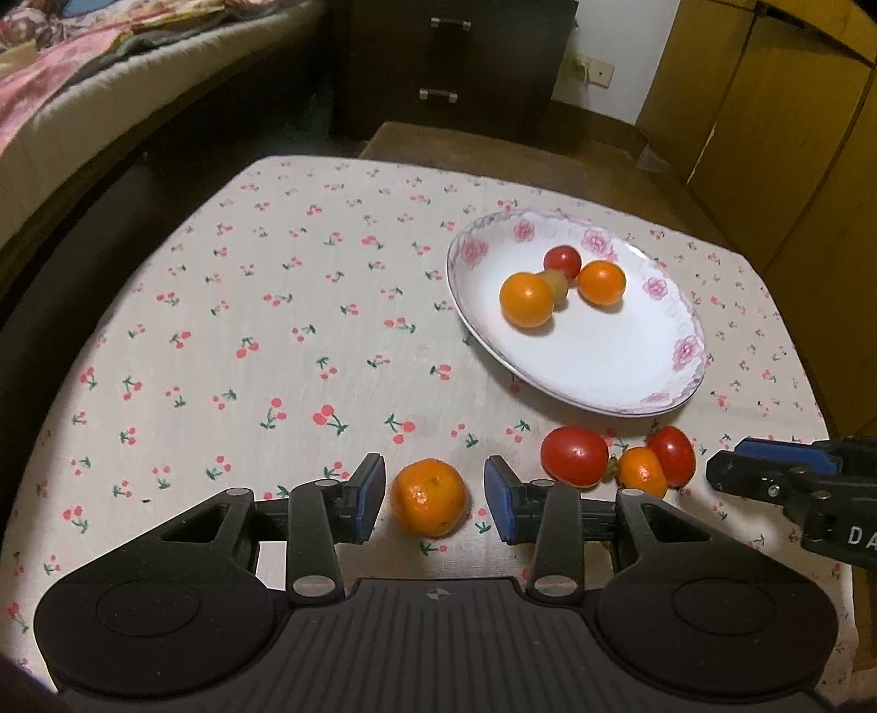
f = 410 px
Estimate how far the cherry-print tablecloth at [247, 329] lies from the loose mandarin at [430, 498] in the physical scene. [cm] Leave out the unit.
15.4
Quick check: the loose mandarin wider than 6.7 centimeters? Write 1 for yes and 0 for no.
0
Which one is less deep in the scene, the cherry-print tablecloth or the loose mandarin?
loose mandarin
